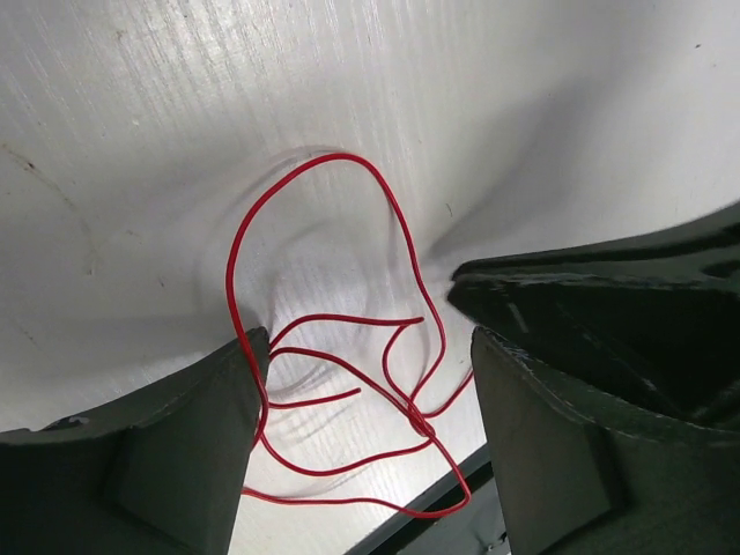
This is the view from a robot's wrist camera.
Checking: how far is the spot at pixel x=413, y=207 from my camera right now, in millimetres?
About 153 millimetres.
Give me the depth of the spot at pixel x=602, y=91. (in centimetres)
About 17.6 centimetres.
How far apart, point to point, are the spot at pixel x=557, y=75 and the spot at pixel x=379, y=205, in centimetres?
About 8.2 centimetres.
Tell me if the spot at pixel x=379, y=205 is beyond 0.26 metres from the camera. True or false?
False.
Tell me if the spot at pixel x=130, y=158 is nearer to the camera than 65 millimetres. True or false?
False.
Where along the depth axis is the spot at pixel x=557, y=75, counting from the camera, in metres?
About 0.159 metres.
